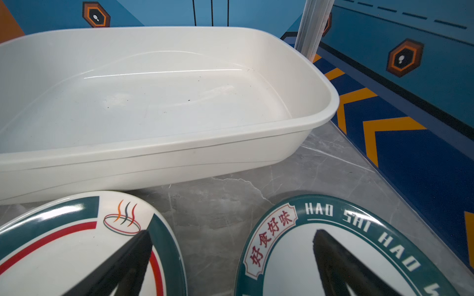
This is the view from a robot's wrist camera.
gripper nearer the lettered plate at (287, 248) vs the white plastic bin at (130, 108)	lettered plate
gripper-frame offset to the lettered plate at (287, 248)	right by 2.2 inches / down by 2.8 inches / forward by 1.5 inches
